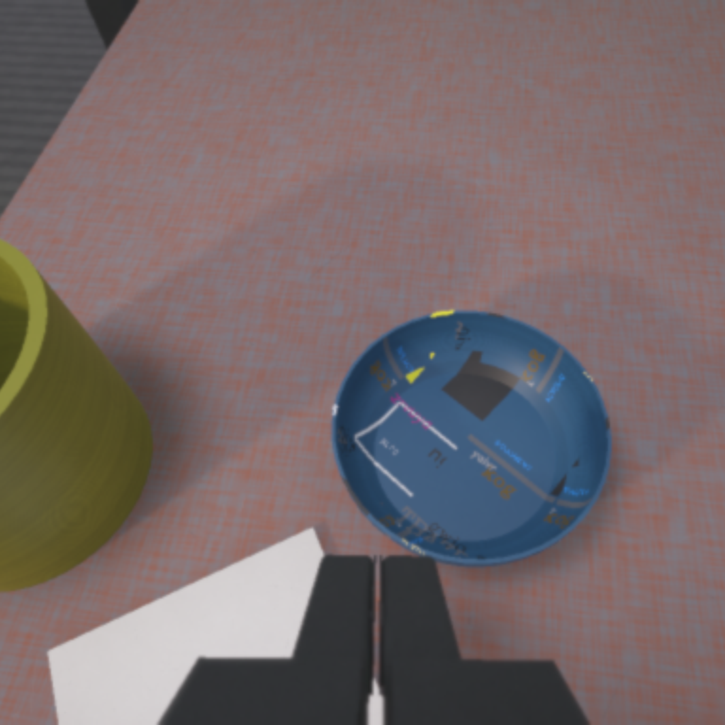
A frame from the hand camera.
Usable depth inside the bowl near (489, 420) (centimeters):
2.5
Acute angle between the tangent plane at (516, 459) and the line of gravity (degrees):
90
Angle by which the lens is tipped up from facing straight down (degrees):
32
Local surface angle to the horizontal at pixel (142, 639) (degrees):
0
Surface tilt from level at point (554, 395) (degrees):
53
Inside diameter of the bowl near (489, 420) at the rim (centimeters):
9.3
